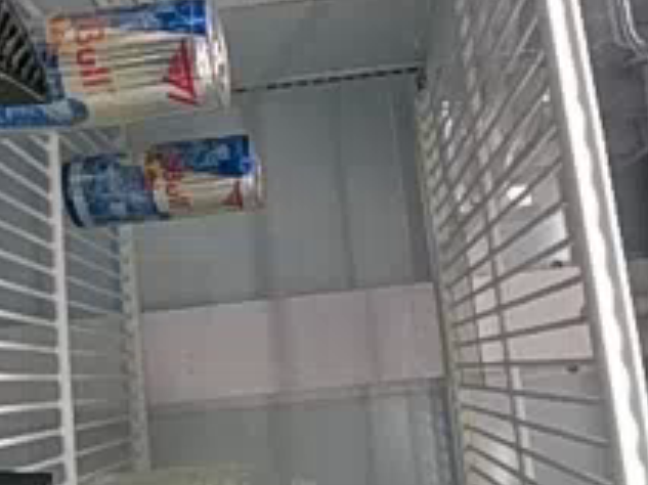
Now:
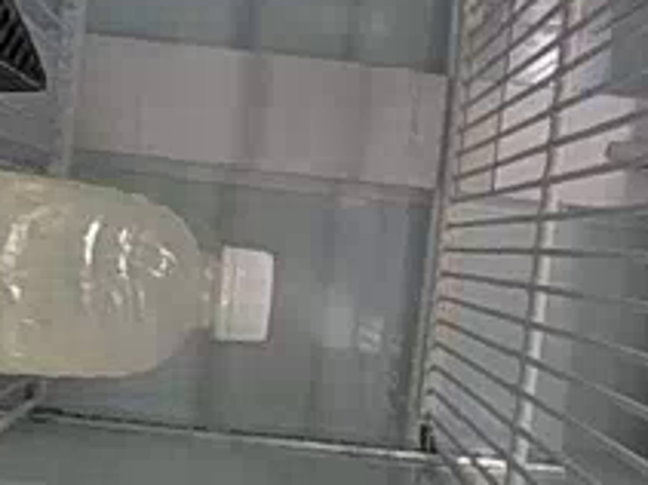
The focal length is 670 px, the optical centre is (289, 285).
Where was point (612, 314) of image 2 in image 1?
hidden
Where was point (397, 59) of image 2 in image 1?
[389, 276]
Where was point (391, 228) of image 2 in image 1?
[416, 414]
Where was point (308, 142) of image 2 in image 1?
[332, 360]
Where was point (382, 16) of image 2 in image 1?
[369, 246]
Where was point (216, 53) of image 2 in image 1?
[244, 306]
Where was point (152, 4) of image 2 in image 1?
[188, 278]
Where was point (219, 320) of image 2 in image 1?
out of view
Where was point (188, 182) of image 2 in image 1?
[242, 411]
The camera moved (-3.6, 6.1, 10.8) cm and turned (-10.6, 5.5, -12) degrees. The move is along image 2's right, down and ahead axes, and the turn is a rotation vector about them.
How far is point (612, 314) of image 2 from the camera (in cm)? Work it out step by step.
Match in image 1: hidden, so can't triangulate
Depth ≈ 50.5 cm
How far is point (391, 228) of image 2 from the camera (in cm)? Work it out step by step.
Match in image 1: (416, 414)
Lens distortion: small
Without the rotation = (416, 414) rotated by (10.6, -5.5, 12) degrees = (333, 305)
Parallax in y = 305 - 228 = 77 px
Pixels from centre = 305 - 285 = 20 px
Depth = (focal length × move down - pixels from centre × move ahead) / parallax = (670 × 6.1 - 20 × 10.8) / 77 = (4087 - 216) / 77 = 3871 / 77 = 50.3 cm
